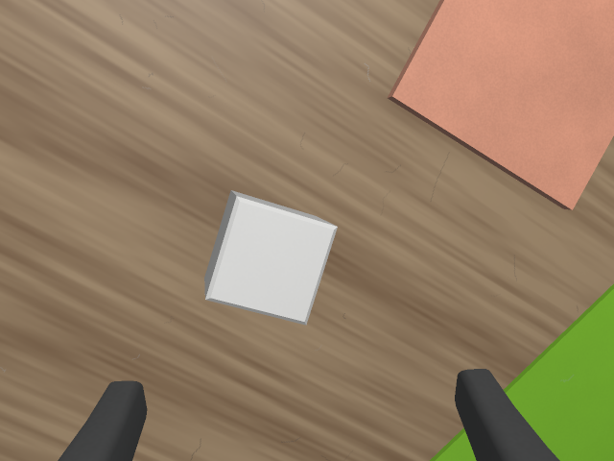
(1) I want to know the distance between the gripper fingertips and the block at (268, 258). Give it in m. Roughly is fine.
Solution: 0.05 meters
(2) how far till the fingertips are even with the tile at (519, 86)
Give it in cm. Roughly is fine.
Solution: 10 centimeters
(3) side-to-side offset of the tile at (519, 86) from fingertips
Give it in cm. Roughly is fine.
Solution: 8 centimeters right
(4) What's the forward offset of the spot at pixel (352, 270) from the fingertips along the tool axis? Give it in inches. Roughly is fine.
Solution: 3 inches
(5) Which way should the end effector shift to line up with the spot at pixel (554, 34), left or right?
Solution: right
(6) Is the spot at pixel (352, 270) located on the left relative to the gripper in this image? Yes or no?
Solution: no
